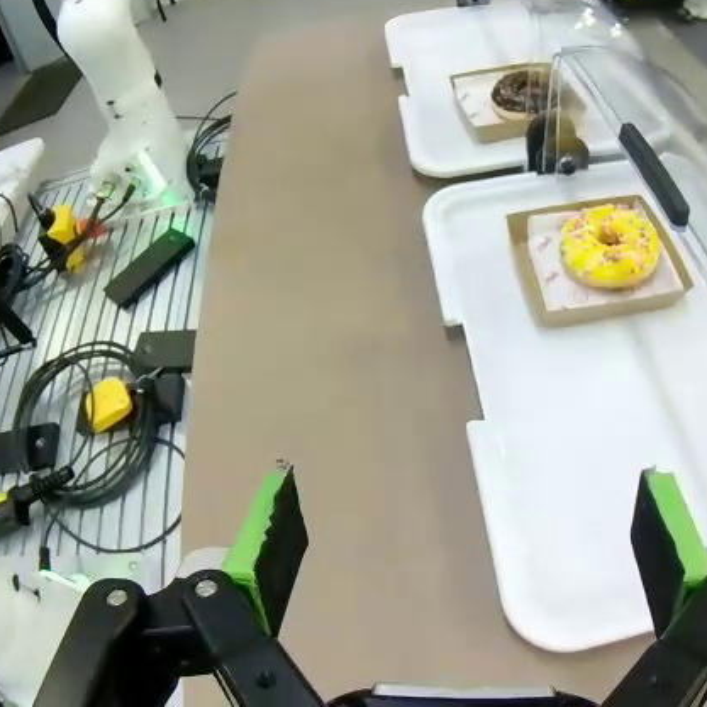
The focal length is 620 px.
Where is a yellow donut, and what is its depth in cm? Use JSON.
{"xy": [611, 248], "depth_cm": 53.6}
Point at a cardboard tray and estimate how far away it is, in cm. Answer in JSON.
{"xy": [629, 304], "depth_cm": 51.5}
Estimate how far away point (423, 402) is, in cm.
50.1
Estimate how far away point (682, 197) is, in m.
0.335
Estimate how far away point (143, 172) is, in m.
0.919
